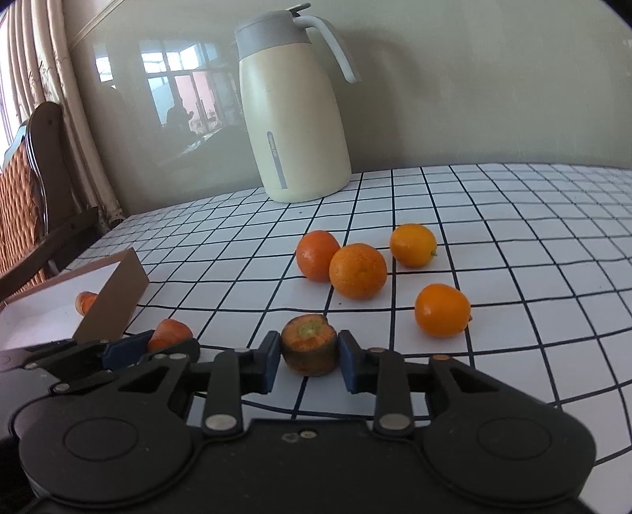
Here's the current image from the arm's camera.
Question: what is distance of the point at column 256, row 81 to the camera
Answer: About 0.323 meters

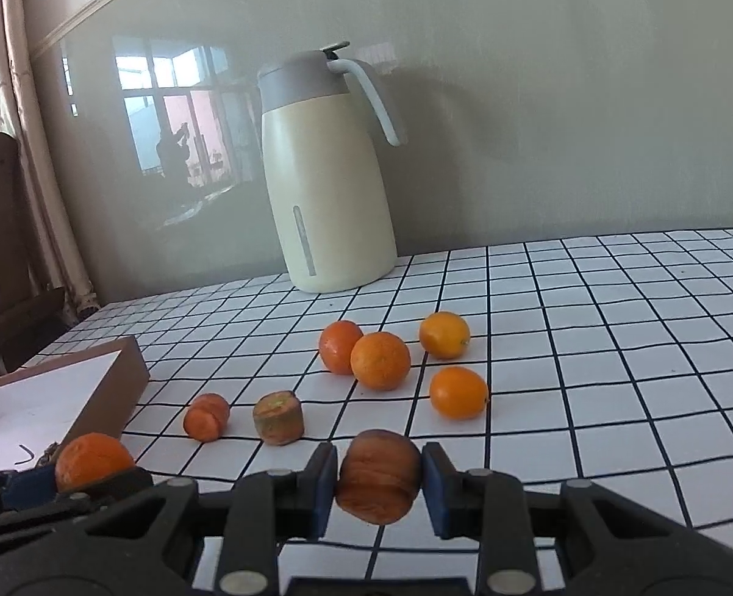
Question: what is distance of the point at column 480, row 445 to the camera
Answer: About 0.233 meters

